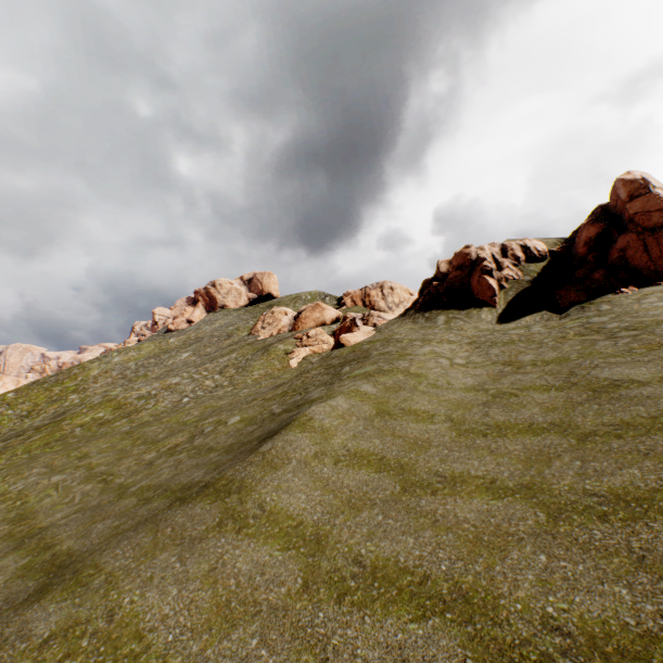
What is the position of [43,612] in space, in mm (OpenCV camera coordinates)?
(-5324, 5211, 6399)

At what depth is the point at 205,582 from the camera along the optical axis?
6.23 metres

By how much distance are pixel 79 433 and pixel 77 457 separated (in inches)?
568

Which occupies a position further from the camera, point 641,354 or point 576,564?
point 641,354

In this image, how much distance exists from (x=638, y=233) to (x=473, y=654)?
26.5m

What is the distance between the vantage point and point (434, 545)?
19.7 feet

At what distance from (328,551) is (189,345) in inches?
2991

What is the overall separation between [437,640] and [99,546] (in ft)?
30.2

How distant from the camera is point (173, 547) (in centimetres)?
749

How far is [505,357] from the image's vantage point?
16.7 m

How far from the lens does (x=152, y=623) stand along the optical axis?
18.3ft

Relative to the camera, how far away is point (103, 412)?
127 ft

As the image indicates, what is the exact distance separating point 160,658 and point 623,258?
28718mm

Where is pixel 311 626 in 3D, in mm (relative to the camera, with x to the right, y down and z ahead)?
(-282, 4238, 4950)

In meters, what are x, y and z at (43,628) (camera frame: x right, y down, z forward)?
(-4.94, 5.12, 5.94)

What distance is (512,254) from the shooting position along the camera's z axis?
92.0ft

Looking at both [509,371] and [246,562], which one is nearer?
[246,562]

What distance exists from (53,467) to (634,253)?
3772cm

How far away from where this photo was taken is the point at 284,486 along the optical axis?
8.86 metres

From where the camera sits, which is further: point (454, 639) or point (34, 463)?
point (34, 463)

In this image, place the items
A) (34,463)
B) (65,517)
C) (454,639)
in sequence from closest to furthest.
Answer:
(454,639)
(65,517)
(34,463)

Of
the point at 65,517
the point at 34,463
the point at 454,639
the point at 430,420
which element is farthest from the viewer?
the point at 34,463

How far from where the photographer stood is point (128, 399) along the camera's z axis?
41.6 m
